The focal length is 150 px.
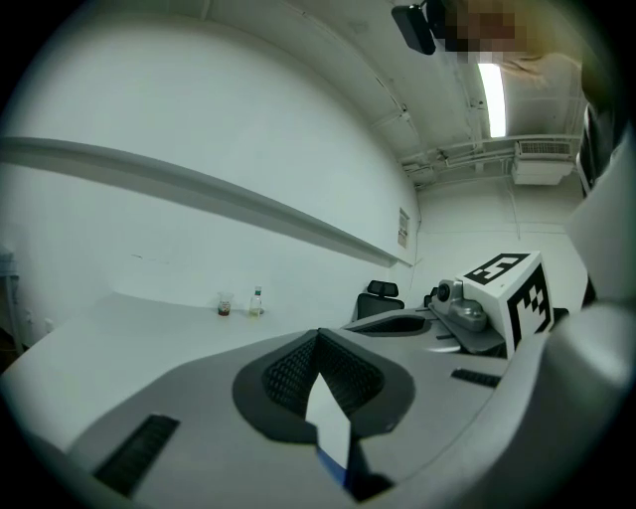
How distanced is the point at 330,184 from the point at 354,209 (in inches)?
13.01

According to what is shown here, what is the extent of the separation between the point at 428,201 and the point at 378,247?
190.5 centimetres

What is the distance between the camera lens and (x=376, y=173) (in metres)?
1.56

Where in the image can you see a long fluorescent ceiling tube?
(493, 94)

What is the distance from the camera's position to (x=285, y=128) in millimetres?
864

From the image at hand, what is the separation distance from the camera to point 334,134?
1147 mm

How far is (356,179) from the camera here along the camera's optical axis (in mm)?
1330

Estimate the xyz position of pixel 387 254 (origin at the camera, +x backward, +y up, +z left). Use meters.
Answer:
(-1.846, 0.010, -0.920)

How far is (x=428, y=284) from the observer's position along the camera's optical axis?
2.16m

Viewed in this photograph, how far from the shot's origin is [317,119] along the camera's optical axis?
1023 millimetres

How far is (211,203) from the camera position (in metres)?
0.76

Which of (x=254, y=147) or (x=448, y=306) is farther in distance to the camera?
(x=254, y=147)

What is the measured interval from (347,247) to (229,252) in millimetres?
1056

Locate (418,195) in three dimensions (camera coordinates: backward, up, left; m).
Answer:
(-2.537, 1.201, -2.039)

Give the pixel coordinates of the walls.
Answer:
(199, 120)

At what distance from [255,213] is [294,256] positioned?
419 mm

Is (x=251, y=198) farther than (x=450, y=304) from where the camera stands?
Yes

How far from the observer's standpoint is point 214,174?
640 mm
